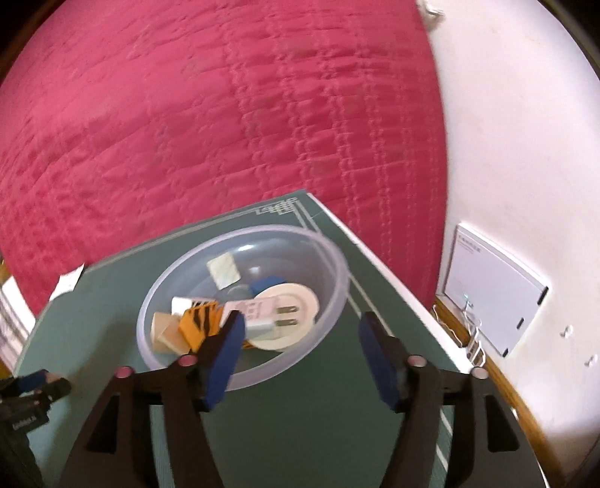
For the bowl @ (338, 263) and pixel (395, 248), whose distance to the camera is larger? pixel (395, 248)
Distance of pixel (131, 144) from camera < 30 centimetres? no
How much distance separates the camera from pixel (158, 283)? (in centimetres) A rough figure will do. 24 centimetres
